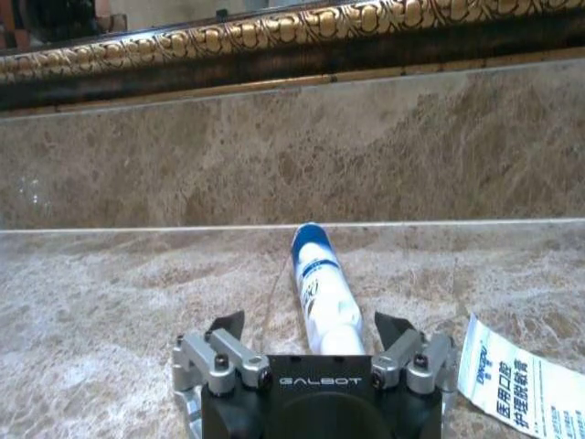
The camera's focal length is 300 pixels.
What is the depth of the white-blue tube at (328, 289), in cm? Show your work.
Real size: about 3.9 cm
Edges: (298, 296), (349, 285)
Apparent size = sqrt((349 - 298)^2 + (296 - 285)^2) = 52 px
Distance = focal length * real size / apparent size = 300 * 3.9 / 52 = 22.5 cm
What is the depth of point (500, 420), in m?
0.166
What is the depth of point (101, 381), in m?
0.220
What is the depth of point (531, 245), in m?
0.281
